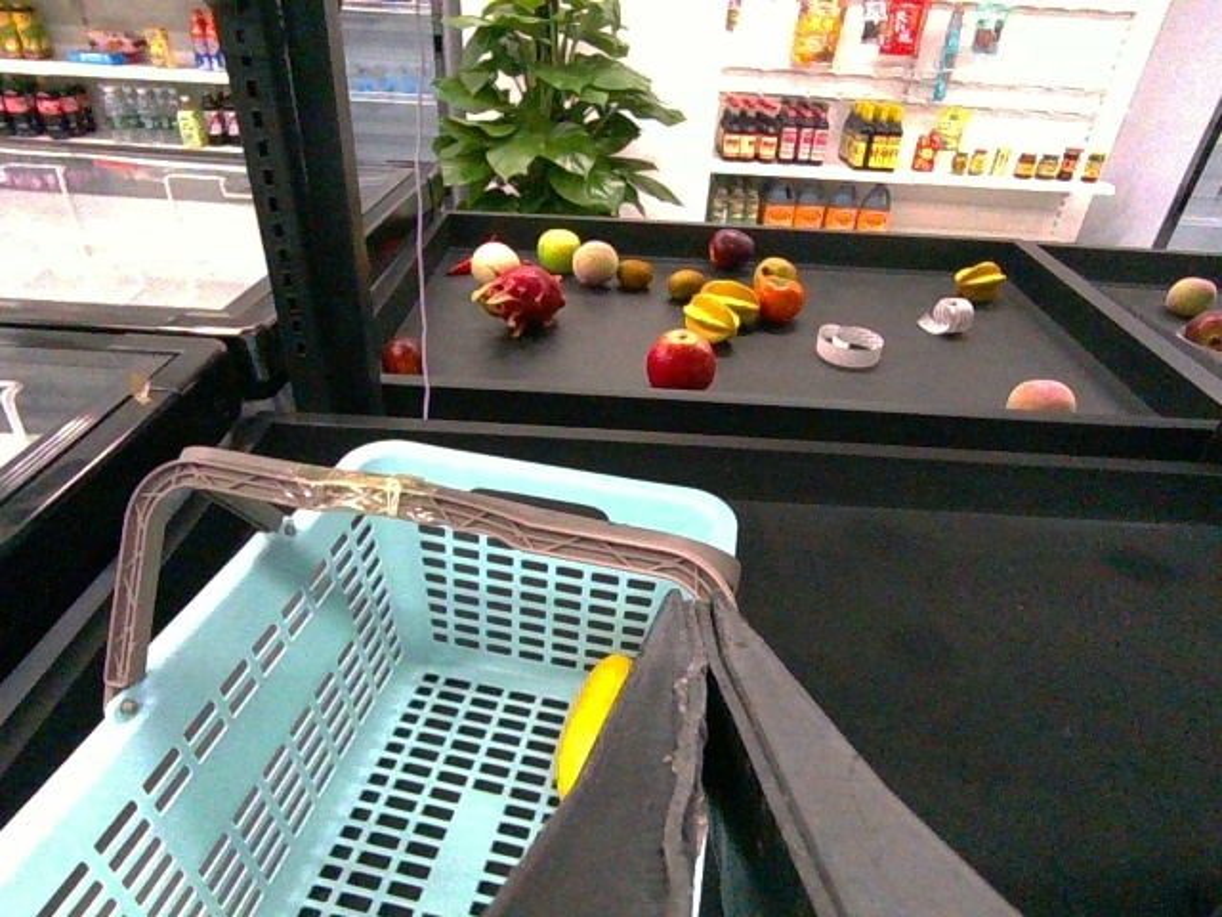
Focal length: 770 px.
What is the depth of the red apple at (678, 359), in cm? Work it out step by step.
True size ≈ 9.2 cm
Edges: (648, 359), (715, 359)
Size in pixels = 715 − 648 = 67 px
Depth = focal length × true size ÷ size in pixels = 770 × 9.2 ÷ 67 = 105.7 cm
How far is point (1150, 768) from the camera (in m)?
0.605
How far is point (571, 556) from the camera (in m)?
0.317
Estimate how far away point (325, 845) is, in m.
0.511
